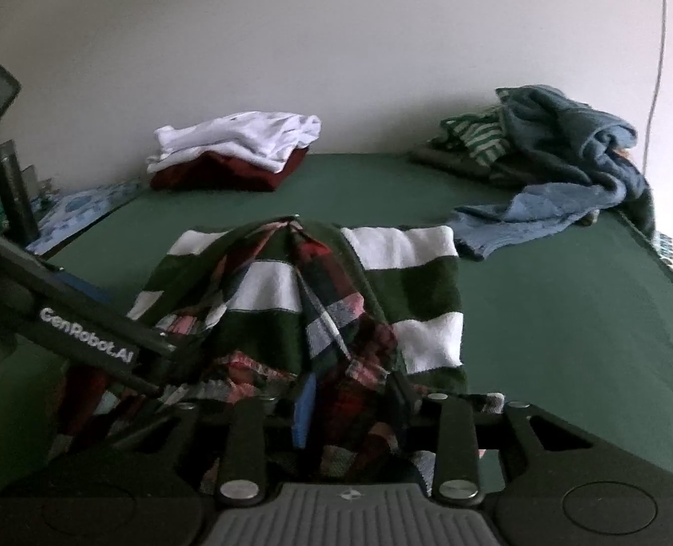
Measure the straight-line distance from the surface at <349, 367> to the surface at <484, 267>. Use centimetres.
19.3 cm
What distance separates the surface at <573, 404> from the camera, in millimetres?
173 mm
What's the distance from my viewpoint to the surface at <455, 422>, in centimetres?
7.6 cm
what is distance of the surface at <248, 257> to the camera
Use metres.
0.203 m
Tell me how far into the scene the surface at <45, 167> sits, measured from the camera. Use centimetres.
87.3 cm
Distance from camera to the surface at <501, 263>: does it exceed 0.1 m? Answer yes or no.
Yes
